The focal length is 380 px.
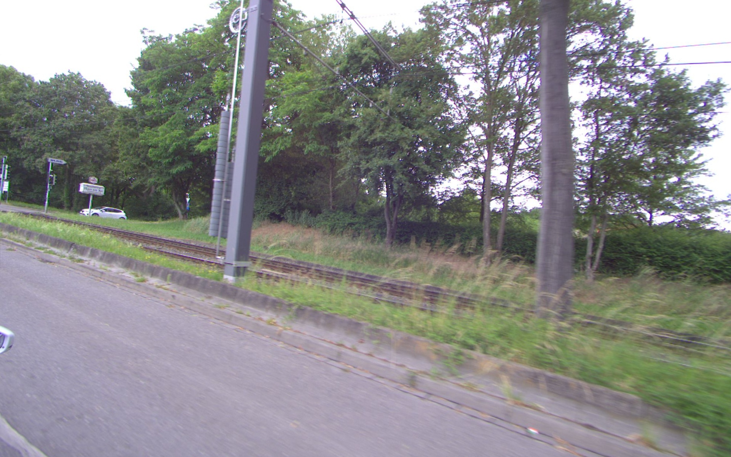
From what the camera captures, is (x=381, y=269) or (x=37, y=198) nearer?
(x=381, y=269)

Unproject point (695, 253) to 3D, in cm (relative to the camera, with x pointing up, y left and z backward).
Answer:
(-57, -1293, -1478)

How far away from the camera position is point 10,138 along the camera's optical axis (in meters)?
38.0

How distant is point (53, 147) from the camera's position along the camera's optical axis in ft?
124

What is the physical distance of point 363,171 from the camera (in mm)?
18065

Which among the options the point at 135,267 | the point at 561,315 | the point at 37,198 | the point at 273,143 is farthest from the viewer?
the point at 37,198

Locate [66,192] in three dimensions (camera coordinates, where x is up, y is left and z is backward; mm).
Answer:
(4899, 32916, -41119)

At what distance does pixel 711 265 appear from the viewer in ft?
47.5

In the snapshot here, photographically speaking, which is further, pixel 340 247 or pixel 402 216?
pixel 402 216

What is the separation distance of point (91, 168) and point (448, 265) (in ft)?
135

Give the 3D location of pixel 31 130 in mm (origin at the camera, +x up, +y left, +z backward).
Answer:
(10655, 34174, -38235)

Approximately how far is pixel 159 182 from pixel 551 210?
28983 mm

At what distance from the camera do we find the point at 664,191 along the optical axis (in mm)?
15931

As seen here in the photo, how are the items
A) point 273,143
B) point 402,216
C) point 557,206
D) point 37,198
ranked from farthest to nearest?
point 37,198 → point 402,216 → point 273,143 → point 557,206

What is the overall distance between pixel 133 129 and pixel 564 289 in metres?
31.7

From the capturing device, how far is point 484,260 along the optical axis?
16.9 metres

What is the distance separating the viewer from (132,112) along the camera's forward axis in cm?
2909

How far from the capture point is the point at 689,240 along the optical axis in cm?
1564

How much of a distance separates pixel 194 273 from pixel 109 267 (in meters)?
1.79

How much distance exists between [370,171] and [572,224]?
47.5 ft

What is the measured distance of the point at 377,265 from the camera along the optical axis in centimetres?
1713

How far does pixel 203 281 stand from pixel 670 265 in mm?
17446

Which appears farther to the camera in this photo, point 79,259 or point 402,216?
point 402,216
